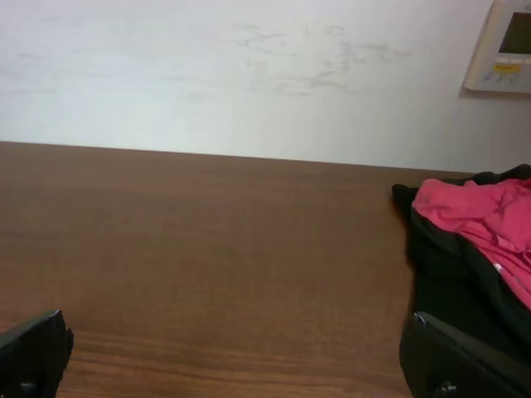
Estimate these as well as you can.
how far left or right do the fingers have to go to be in line with the cloth at (509, 215)
I need it in inches. Right 11.6 inches.
Robot, how far forward along the tool axis is the cloth at (509, 215) from your fingertips (inches)? 10.7 inches.
